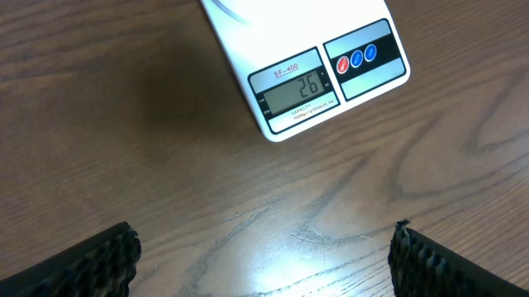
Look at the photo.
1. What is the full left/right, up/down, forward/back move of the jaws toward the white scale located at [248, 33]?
1.5cm to the left, 6.0cm up and 17.4cm forward
